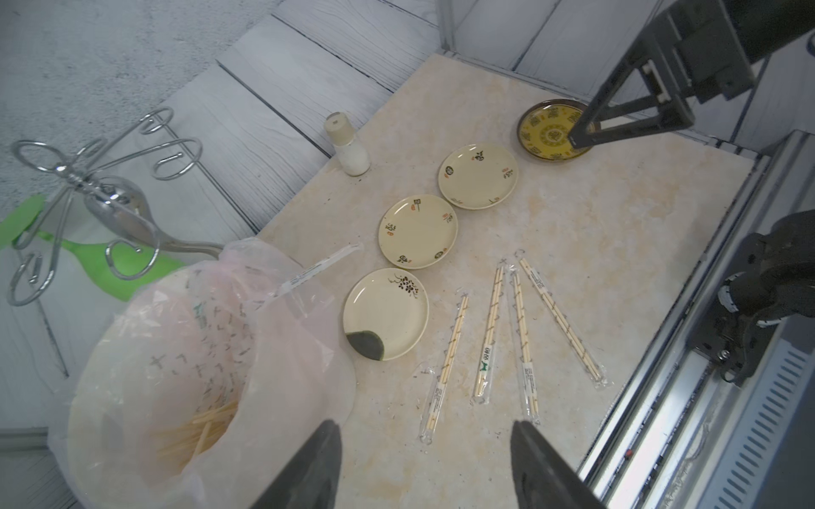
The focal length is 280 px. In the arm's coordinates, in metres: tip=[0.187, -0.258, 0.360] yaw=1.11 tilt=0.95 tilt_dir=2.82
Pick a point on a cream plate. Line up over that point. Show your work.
Cream plate: at (386, 311)
Spot straight below the gripper: (464, 425)
Error right in the picture ≈ -0.118 m
Error up in the picture ≈ 0.160 m
Picture right, in the arm's axes = (cos(yaw), sin(yaw)) = (cos(1.11), sin(1.11)) = (0.445, 0.896)
Picture up, in the arm's axes = (-sin(yaw), cos(yaw)) = (-0.896, 0.445)
Move = error right × picture right + error up × picture up = -0.118 × (0.445, 0.896) + 0.160 × (-0.896, 0.445) = (-0.196, -0.035) m
Target = tip + move = (0.187, -0.258) + (-0.196, -0.035) = (-0.009, -0.293) m
Distance to move = √((-0.196)² + (-0.035)²) = 0.199 m
Lined up before the move (within 0.02 m)? 0.199 ≥ 0.02, so no
